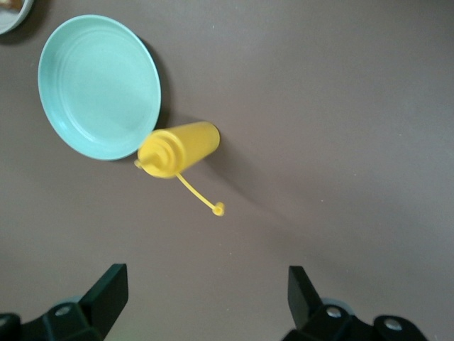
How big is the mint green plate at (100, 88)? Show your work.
True span ~ 19.7 cm
Edge pixels: (66, 21), (131, 152)
Span in the image = sqrt((131 - 66)**2 + (152 - 21)**2) = 146 px
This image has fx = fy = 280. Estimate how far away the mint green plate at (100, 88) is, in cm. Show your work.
Distance from the camera = focal length * true span / span in the image = 280 * 19.7 / 146 = 37.8 cm
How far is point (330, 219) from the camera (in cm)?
38.9
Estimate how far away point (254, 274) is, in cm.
43.9
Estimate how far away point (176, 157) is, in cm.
25.7
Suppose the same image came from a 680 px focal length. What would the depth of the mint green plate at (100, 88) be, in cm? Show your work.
Distance from the camera = focal length * true span / span in the image = 680 * 19.7 / 146 = 91.8 cm
